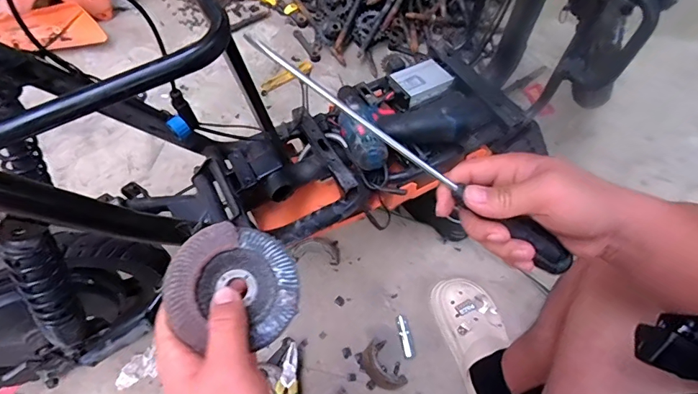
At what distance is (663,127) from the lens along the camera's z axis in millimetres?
1266

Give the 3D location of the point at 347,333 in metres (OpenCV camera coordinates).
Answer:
(-0.003, 0.278, 0.871)

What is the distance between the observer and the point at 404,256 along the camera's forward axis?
3.105 feet

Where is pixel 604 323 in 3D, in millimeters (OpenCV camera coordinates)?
(257, 127, 433)

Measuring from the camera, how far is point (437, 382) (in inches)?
32.82

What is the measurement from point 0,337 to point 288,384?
1.474 feet

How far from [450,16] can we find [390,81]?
672 millimetres

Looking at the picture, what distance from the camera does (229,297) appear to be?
29.7 centimetres

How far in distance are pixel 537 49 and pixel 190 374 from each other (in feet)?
4.61

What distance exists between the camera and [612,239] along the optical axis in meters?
0.33

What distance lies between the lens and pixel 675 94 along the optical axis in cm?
135.2

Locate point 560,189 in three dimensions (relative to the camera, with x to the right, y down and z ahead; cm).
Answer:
(15.0, -0.5, 30.7)

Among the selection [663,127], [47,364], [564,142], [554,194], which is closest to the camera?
[554,194]

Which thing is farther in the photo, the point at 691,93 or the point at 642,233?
the point at 691,93

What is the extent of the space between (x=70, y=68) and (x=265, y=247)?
0.39 m

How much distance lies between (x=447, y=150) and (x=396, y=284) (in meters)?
0.34

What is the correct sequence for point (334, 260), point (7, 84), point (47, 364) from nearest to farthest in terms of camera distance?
point (7, 84), point (47, 364), point (334, 260)

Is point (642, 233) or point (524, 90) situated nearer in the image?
point (642, 233)

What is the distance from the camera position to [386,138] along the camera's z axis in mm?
329

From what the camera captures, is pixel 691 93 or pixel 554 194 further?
pixel 691 93

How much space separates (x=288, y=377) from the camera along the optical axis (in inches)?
30.82

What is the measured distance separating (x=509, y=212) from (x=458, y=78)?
0.54 m

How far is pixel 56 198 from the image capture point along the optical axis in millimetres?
379
